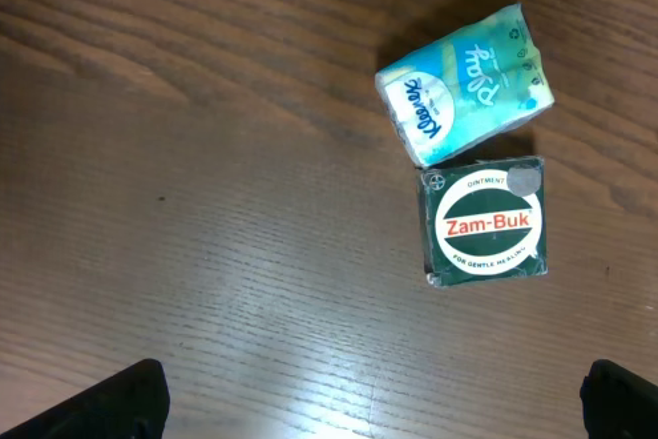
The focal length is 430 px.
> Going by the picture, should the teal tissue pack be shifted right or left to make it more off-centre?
right
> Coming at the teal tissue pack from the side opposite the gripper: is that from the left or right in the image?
right
